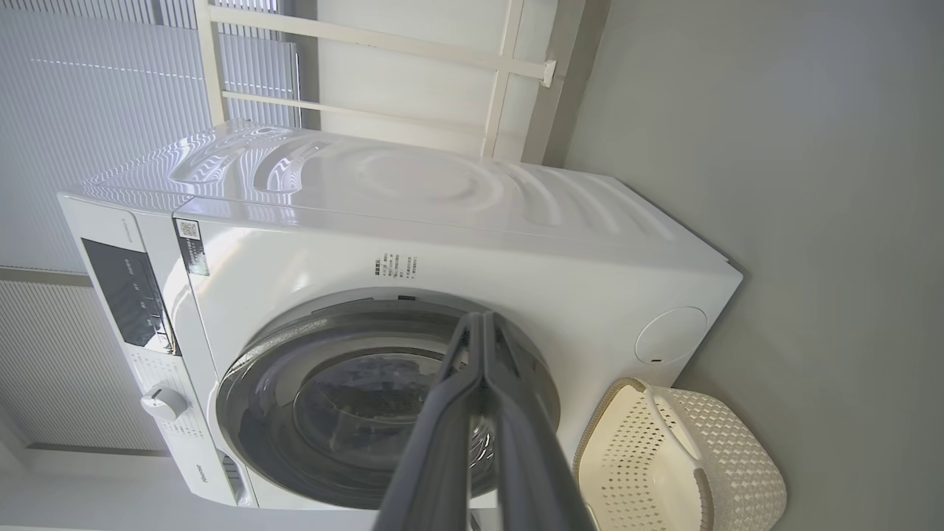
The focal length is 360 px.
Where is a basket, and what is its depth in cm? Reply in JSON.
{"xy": [676, 473], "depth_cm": 57.6}
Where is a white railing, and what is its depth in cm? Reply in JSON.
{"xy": [496, 60], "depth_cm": 99.7}
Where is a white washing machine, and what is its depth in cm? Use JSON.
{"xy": [296, 251], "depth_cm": 36.7}
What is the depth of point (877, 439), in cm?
31.8
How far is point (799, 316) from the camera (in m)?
0.40
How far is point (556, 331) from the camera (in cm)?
45.8
